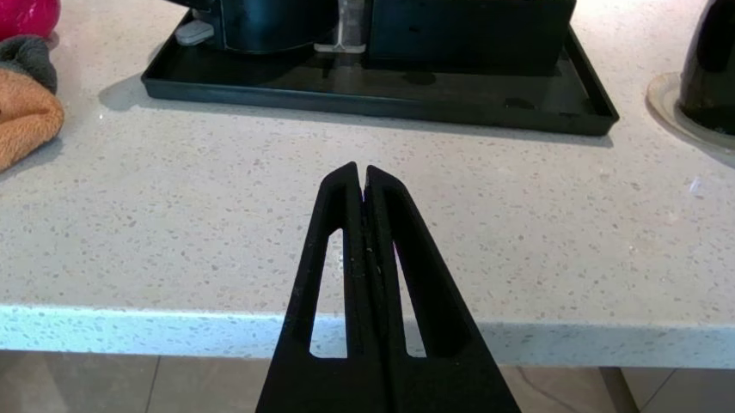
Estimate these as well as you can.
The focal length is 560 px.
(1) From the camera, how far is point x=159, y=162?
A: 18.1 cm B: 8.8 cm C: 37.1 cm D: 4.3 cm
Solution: C
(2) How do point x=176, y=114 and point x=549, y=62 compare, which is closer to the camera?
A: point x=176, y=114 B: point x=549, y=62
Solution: A
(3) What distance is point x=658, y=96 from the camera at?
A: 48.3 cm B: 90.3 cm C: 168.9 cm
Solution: A
